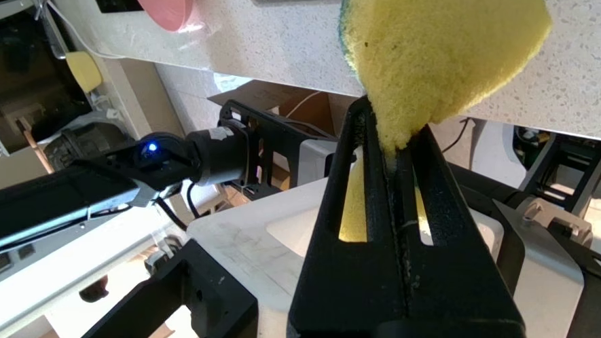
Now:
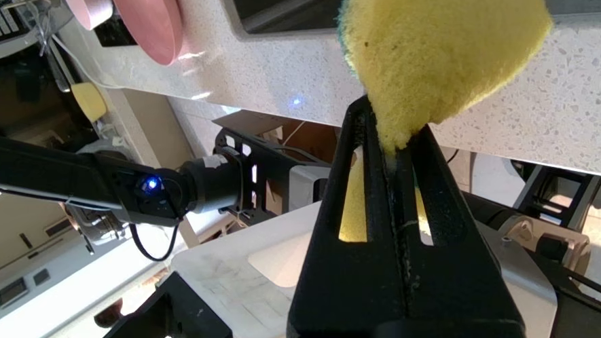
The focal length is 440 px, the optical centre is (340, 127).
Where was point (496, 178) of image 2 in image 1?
[499, 165]
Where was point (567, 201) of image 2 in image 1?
[569, 190]
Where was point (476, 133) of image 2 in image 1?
[515, 104]
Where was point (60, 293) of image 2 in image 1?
[46, 267]
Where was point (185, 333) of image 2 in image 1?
[205, 301]
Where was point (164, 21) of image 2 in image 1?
out of view
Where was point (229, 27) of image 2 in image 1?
out of view
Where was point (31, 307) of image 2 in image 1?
[15, 281]
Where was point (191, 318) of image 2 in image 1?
[212, 286]
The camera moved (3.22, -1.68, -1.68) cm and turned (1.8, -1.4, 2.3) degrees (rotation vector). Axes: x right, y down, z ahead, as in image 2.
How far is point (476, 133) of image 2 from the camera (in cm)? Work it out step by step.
In image 1: (515, 104)
Lens distortion: small
With the camera's turn undone = (515, 104) rotated by (-1.8, 1.4, -2.3) degrees = (527, 110)
Parallax in x = 527 − 476 = 51 px
Pixels from centre = 527 − 340 = 187 px
Depth = (focal length × move right − pixels from centre × move ahead) / parallax = (440 × 3.22 − 187 × (-1.68)) / 51 = (1416.8 − (-314.16)) / 51 = 1730.96 / 51 = 33.9 cm
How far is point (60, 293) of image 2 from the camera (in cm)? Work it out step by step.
In image 1: (46, 267)
Lens distortion: small
With the camera's turn undone = (46, 267) rotated by (-1.8, 1.4, -2.3) degrees = (64, 292)
Parallax in x = 64 − 60 = 4 px, too small to triangulate
Estimated depth ≈ 308.4 cm
